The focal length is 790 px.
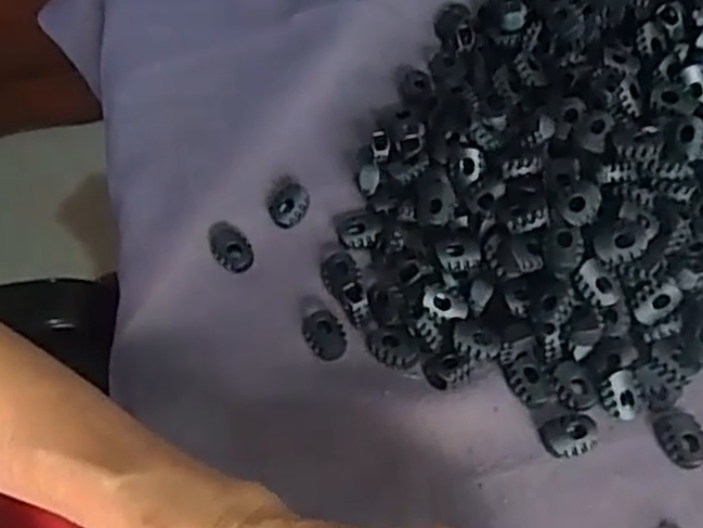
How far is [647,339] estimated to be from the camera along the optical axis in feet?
1.14

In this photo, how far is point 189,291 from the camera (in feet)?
1.26

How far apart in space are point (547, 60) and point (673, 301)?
142 mm

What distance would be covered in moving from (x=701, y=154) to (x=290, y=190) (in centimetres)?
19.4

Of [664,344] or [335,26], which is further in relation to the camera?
[335,26]

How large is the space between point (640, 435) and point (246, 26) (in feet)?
1.03

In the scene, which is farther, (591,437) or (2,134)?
(2,134)

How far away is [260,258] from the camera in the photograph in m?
0.39

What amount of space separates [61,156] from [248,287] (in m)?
0.92

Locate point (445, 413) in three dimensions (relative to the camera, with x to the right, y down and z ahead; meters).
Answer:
(0.040, 0.064, 0.338)

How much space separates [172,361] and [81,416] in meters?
0.08

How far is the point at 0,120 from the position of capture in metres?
1.12

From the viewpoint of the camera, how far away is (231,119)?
0.43m

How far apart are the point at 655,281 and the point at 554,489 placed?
0.10 metres

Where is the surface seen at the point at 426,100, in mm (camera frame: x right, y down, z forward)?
(39, -85, 410)

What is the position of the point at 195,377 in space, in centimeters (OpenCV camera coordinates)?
(-7.0, 5.1, 35.8)

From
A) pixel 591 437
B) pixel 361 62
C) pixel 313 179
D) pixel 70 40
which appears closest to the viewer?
pixel 591 437

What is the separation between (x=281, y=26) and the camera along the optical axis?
465 millimetres

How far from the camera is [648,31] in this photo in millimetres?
411

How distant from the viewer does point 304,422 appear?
33.4cm

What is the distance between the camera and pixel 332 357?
1.168 ft

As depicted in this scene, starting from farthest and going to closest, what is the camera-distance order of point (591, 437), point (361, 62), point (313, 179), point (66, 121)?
1. point (66, 121)
2. point (361, 62)
3. point (313, 179)
4. point (591, 437)

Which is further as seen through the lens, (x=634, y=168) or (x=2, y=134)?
(x=2, y=134)
